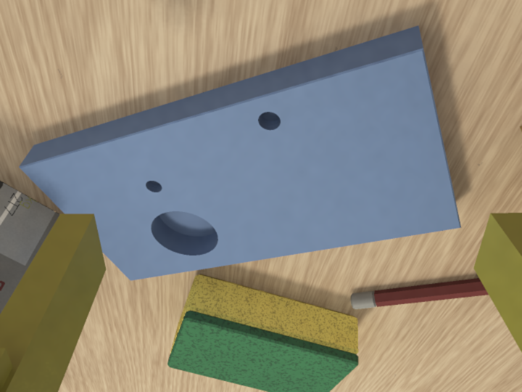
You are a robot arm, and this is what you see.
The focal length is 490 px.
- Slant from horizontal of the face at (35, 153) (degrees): 90°
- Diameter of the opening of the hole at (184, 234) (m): 0.031 metres
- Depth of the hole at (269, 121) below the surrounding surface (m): 0.006 metres
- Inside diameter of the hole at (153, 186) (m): 0.007 metres
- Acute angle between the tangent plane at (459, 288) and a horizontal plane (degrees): 61°
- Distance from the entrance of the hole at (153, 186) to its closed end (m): 0.005 metres
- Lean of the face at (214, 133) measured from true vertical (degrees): 90°
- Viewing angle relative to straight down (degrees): 46°
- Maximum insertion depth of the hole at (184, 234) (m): 0.012 metres
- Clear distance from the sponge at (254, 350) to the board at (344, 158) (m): 0.019 metres
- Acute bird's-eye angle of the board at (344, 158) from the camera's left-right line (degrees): 23°
